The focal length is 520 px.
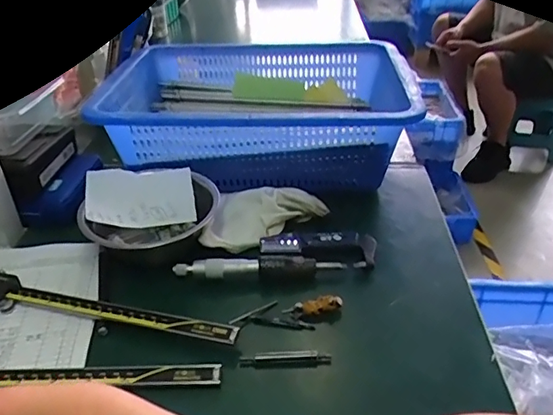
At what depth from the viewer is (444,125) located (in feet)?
4.90

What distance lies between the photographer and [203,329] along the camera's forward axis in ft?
1.31

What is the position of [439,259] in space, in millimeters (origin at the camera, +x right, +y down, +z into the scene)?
(149, 48, 470)

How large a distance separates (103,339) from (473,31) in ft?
5.20

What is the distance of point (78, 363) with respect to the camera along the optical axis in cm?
38.9

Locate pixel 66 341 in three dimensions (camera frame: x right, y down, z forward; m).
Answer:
(-0.167, 0.106, 0.408)

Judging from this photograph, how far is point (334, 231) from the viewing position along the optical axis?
0.50 meters

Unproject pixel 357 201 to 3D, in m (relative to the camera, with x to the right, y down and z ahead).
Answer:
(0.087, -0.007, 0.553)

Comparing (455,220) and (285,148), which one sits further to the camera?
(455,220)

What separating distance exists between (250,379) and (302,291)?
98mm

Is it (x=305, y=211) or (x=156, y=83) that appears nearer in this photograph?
(x=305, y=211)

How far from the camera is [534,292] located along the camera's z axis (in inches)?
29.25

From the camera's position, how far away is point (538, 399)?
0.64m

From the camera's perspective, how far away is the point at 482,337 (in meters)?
0.40

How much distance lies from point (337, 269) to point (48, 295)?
0.821ft

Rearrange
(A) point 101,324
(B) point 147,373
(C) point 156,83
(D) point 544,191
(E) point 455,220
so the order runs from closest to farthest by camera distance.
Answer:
(B) point 147,373, (A) point 101,324, (C) point 156,83, (E) point 455,220, (D) point 544,191

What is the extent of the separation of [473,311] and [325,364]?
0.13 m

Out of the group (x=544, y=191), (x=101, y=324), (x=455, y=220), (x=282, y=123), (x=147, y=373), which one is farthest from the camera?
(x=544, y=191)

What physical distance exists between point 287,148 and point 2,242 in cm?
29.3

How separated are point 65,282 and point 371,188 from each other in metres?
0.32

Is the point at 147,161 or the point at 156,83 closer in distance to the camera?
the point at 147,161

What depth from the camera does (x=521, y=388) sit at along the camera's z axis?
65.5cm

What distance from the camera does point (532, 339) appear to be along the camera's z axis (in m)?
0.71
